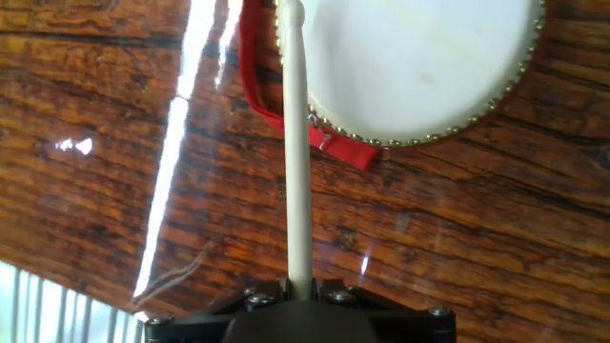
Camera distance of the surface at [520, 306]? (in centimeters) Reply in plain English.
From where the picture was taken, the surface at [520, 306] is about 39.0 cm away.
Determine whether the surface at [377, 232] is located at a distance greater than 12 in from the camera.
Yes.
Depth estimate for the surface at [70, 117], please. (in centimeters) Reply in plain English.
The distance between the lens and the surface at [70, 117] is 50.1 cm.
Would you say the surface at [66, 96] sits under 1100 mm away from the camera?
Yes.
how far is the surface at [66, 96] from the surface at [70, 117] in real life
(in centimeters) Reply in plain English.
The distance separating the surface at [70, 117] and the surface at [66, 96] is roughly 2.4 cm.
